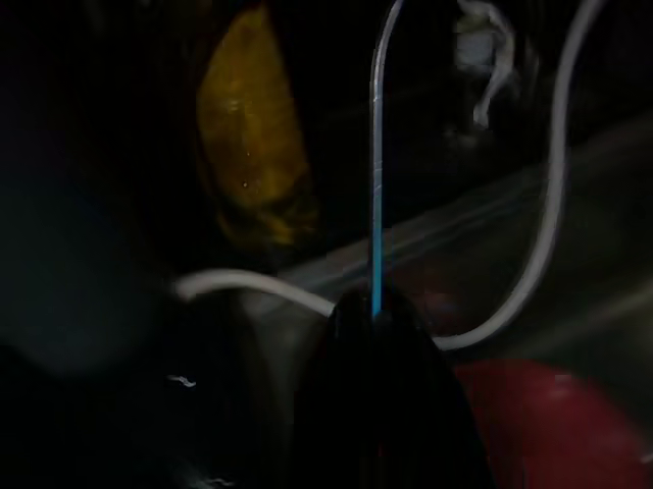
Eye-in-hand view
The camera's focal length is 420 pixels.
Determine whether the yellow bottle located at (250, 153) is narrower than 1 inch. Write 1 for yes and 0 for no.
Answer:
0
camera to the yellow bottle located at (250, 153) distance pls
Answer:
It's 11.9 inches away.
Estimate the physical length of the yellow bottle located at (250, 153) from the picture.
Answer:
It measures roughly 6.1 inches.
